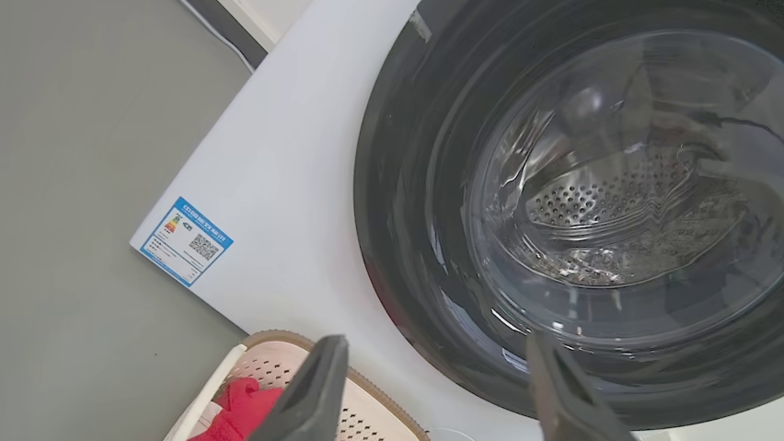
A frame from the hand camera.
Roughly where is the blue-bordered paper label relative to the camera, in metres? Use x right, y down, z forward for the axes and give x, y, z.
[-0.272, -0.036, 0.472]
